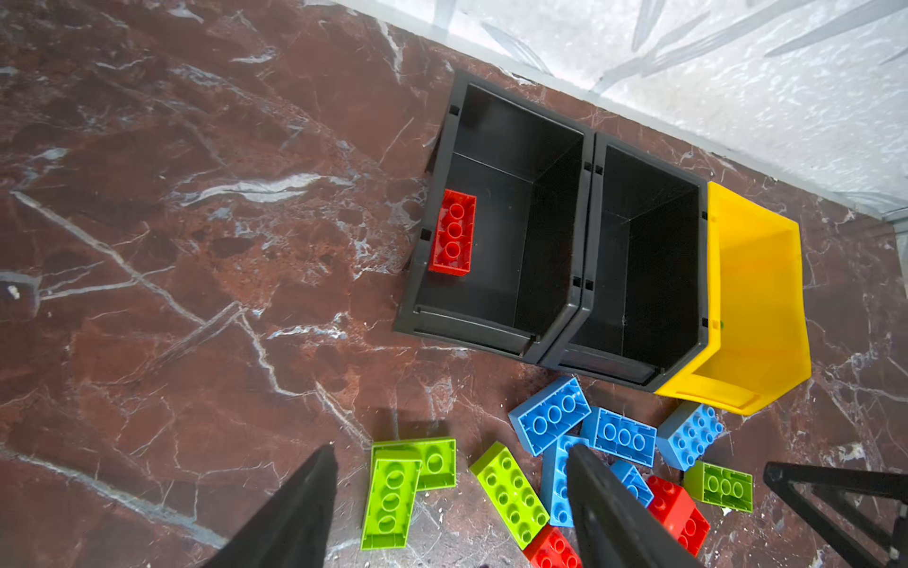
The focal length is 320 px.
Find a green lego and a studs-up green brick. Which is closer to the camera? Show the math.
Green lego: pixel (395, 466), depth ≈ 22.1 cm
Studs-up green brick: pixel (496, 470), depth ≈ 24.8 cm
Comparison: 22.1 < 24.8
Answer: green lego
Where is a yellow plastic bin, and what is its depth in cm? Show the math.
Pixel: (752, 363)
Edges: (726, 409), (776, 214)
Span in pixels = √((776 - 726)² + (409 - 214)²) = 201 px
Real span ≈ 18.8 cm
Depth = focal length × real span / span in pixels = 320 × 18.8 / 201 = 29.9 cm
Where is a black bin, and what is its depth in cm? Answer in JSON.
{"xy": [512, 155], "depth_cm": 29.5}
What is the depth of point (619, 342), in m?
0.322
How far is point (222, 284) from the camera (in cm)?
23.4
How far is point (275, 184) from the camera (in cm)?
25.7
